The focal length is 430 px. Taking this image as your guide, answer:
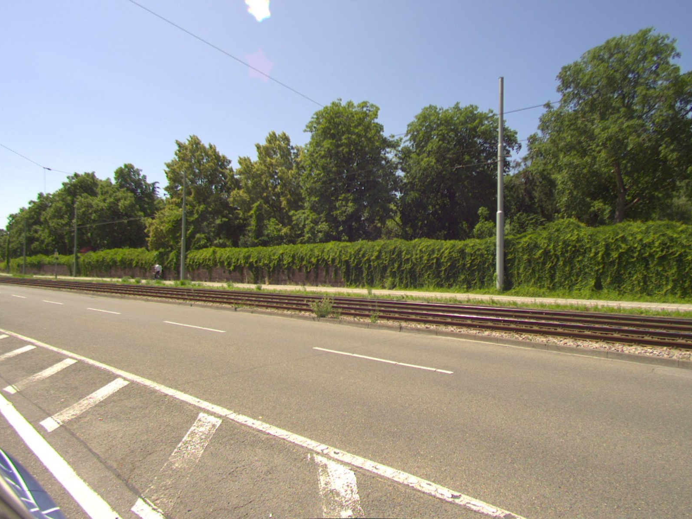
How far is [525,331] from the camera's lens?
10112 mm

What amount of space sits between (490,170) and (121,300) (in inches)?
1026

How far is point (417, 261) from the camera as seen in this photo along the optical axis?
24381mm

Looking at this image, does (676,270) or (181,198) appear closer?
(676,270)

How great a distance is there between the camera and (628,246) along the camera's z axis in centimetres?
1743

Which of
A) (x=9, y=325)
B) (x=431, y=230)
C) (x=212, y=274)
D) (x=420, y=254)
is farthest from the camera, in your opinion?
(x=212, y=274)

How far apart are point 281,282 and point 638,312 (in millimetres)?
24293

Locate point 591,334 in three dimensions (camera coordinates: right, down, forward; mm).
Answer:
(5878, 1731, 10155)

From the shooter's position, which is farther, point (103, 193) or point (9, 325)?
point (103, 193)

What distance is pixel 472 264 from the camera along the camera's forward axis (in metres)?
22.2

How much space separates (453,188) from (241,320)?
861 inches

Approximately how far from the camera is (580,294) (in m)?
18.3

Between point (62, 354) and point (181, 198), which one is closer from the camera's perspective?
point (62, 354)

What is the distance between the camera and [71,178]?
73.7 m

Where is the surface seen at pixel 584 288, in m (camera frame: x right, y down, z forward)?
(10.35, 1.22, 18.48)

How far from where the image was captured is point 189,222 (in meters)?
43.7

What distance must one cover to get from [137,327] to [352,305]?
8591mm

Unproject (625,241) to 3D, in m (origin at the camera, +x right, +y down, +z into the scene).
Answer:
(11.59, -0.72, 17.56)

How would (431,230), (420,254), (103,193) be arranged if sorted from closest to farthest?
(420,254), (431,230), (103,193)

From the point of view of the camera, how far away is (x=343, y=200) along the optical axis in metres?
31.4

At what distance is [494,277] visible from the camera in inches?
843

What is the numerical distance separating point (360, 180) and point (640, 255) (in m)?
21.5

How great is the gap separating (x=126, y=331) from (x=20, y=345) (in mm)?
2151
